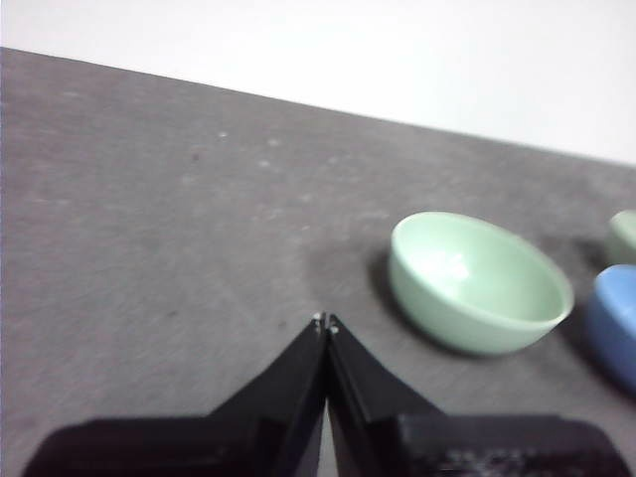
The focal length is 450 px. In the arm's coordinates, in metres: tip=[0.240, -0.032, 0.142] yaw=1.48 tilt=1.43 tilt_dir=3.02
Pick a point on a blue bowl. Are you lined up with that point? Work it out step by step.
Blue bowl: at (613, 323)
Where the gripper would land if it went straight down: below the picture
Gap right in the picture ≈ 0.238 m
Gap up in the picture ≈ 0.172 m
Picture right, in the arm's axes = (cos(yaw), sin(yaw)) = (cos(1.48), sin(1.48)) = (0.091, 0.996)
Picture up, in the arm's axes = (-sin(yaw), cos(yaw)) = (-0.996, 0.091)
Move = gap right · picture right + gap up · picture up = 0.238 · (0.091, 0.996) + 0.172 · (-0.996, 0.091) = (-0.150, 0.253) m
New position = tip + move = (0.240, -0.032) + (-0.150, 0.253) = (0.090, 0.221) m
Distance to move = √((-0.150)² + 0.253²) = 0.294 m
Lined up (within 0.02 m)? 0.294 ≥ 0.02, so no
